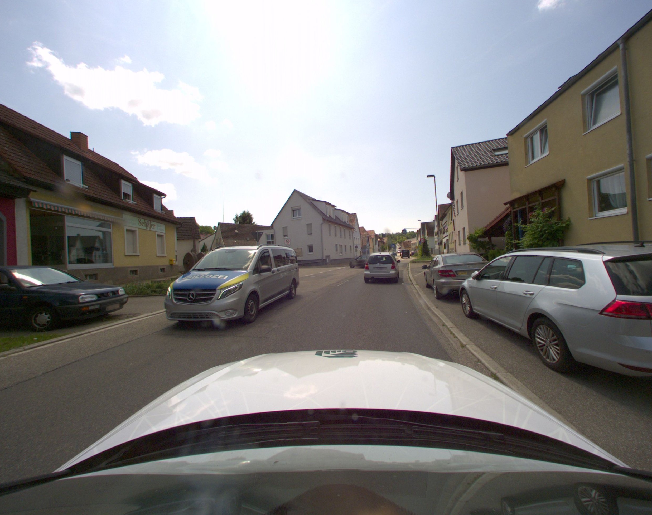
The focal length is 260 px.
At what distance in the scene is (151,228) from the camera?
1945 cm

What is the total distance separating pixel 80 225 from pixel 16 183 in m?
3.71

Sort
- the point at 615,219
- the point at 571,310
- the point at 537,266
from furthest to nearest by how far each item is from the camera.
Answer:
the point at 615,219
the point at 537,266
the point at 571,310

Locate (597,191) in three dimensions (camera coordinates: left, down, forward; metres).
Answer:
(-9.38, -2.24, 8.54)

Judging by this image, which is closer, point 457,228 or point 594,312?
point 594,312

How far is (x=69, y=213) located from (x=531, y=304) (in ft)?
58.5

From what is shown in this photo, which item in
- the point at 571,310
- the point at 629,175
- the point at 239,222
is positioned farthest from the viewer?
the point at 239,222

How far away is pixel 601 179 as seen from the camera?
7.69 m

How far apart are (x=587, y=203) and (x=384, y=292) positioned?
23.6ft

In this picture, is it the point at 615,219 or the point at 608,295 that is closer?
the point at 608,295

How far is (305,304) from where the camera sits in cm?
810

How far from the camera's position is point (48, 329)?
17.6 ft

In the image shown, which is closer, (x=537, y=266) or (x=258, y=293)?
(x=537, y=266)

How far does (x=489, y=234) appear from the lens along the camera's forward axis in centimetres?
1601

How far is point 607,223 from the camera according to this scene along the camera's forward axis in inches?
291

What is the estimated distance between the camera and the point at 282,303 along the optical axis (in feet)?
27.3

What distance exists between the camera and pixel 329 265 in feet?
116

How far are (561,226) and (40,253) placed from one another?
75.4ft

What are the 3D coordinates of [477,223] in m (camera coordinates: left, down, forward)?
(-10.43, -2.31, 17.32)

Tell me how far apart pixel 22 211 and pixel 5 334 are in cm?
842

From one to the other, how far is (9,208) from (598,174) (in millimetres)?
20635

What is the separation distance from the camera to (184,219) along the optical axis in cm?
3338

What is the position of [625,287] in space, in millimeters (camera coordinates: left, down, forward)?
(-2846, 284, 2357)
